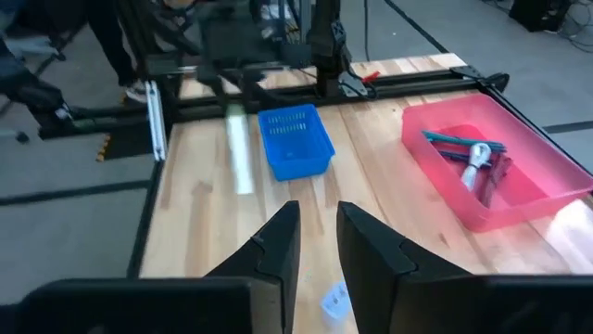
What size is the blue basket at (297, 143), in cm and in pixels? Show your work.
Real size ≈ 12.5 cm
Edges: (265, 148), (326, 134)
Size in the image = √((326 - 265)² + (148 - 134)²) = 63 px
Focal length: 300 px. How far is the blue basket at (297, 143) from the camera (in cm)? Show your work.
Distance = focal length × real size / size in the image = 300 × 12.5 / 63 = 59.5 cm
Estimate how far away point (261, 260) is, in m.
0.065
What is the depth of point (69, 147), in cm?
191.1
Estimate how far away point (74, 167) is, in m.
1.785
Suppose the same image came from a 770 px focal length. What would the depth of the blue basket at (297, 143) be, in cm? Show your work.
Distance = focal length × real size / size in the image = 770 × 12.5 / 63 = 152.8 cm
